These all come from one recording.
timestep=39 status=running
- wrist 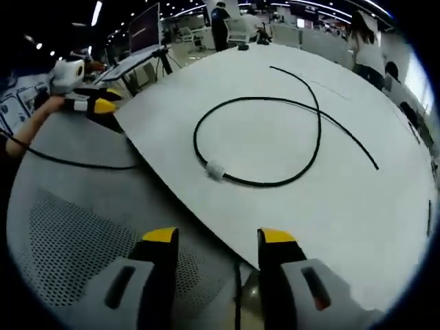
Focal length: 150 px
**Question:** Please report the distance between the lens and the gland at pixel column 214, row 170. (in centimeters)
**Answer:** 23.1

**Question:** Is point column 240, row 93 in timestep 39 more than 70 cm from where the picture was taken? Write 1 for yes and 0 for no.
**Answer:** 0

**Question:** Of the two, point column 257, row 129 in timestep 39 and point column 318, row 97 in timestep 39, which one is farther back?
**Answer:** point column 318, row 97 in timestep 39

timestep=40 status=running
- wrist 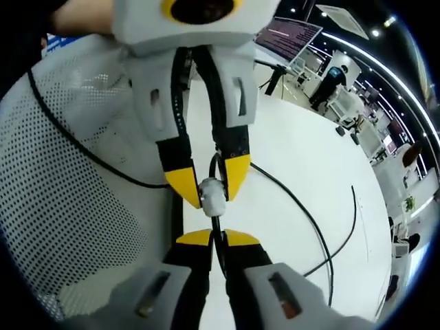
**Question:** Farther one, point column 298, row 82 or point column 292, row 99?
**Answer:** point column 298, row 82

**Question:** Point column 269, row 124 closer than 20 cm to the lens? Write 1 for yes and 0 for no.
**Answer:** 0

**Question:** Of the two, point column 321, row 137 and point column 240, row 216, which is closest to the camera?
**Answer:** point column 240, row 216

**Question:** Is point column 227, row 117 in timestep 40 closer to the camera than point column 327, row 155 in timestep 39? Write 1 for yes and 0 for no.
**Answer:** 1

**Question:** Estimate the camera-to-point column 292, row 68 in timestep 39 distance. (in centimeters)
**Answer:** 45.4

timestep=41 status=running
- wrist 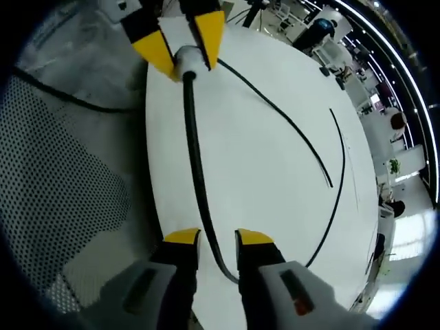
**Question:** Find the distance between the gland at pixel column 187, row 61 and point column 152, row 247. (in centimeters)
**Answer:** 18.8

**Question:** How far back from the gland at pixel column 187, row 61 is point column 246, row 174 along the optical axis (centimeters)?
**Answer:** 12.7

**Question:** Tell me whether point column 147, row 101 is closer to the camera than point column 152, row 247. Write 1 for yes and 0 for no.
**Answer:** 0

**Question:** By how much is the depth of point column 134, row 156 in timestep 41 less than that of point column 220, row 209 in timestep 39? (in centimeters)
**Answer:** 5.5

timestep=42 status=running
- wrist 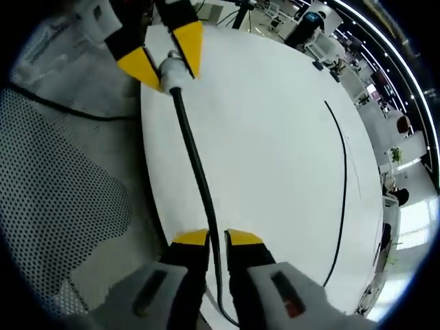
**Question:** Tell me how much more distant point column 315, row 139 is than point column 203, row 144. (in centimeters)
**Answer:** 8.8

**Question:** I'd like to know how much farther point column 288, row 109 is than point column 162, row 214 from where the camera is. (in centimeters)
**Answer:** 12.3

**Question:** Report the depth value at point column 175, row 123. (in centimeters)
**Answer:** 19.0

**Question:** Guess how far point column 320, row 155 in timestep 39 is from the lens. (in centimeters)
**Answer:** 23.4

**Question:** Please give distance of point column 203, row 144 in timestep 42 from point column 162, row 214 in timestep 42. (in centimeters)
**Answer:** 10.5

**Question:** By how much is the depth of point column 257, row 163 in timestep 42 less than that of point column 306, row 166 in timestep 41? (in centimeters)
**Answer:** 3.9

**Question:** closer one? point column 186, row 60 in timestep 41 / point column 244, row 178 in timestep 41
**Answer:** point column 186, row 60 in timestep 41

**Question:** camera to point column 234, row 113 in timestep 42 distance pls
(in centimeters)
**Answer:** 22.5

